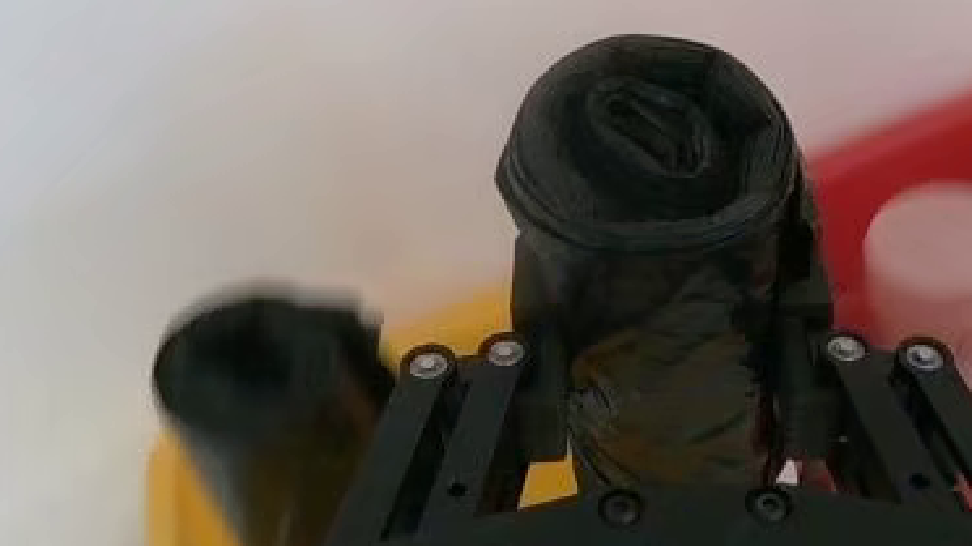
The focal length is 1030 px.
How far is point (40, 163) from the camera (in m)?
0.283
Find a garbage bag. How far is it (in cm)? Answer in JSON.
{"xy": [654, 189], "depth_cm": 15.3}
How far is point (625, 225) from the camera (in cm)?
14.9
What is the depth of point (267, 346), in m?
0.237
